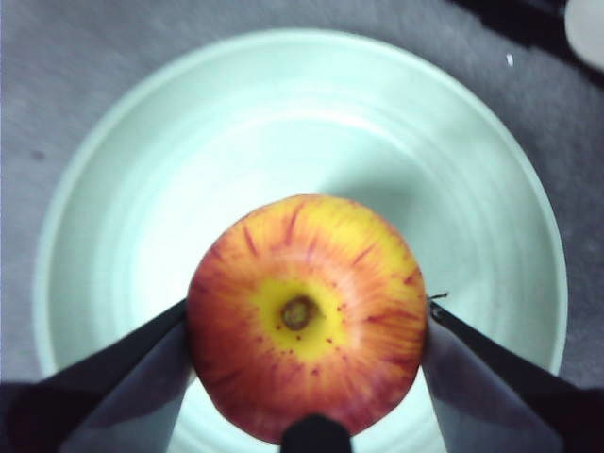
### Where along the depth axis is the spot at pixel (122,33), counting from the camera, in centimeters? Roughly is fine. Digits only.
20

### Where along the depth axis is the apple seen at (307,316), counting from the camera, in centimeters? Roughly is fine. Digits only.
11

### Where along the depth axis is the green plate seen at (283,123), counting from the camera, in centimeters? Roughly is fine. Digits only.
18

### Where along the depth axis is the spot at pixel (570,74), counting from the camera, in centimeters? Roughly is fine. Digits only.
17

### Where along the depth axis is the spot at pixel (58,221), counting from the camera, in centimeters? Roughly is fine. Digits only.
17

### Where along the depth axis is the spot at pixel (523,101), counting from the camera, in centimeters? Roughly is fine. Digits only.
18

